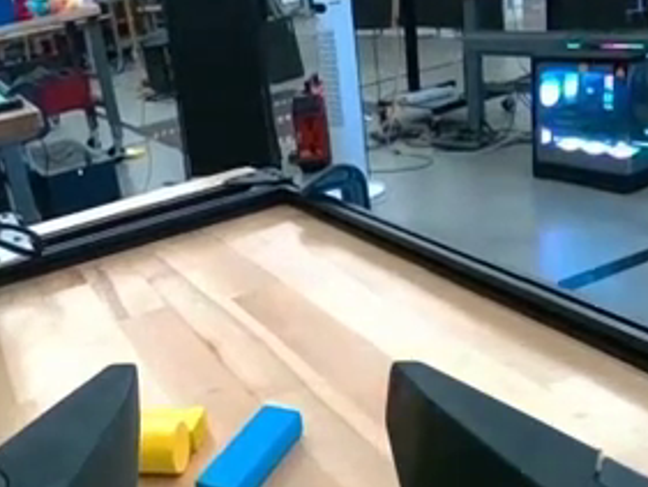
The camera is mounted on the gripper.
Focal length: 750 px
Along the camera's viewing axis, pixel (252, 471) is 37.9 centimetres out.
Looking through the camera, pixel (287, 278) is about 64.8 centimetres away.
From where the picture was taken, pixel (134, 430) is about 9.3 centimetres away.
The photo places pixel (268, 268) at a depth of 67.7 centimetres.
